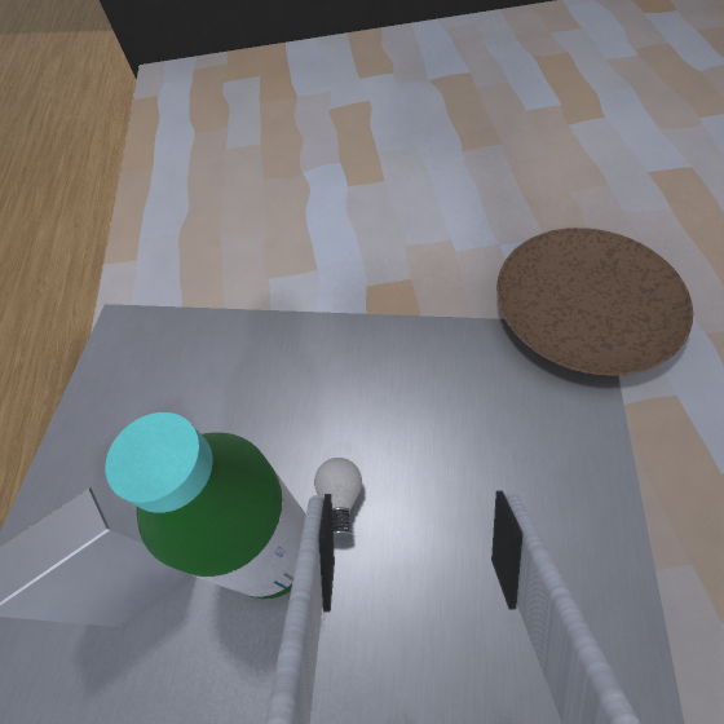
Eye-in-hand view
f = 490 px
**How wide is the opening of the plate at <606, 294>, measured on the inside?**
0.131 m

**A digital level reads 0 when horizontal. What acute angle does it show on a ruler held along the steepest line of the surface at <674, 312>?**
28 degrees

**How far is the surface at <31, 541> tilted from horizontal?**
0 degrees

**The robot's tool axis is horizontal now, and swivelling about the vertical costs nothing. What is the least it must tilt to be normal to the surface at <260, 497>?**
25 degrees

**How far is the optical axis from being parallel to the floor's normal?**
31 degrees

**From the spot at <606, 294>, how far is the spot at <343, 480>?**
0.242 m

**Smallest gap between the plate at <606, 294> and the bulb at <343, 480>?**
0.143 m

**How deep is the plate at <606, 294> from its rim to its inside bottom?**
0.011 m

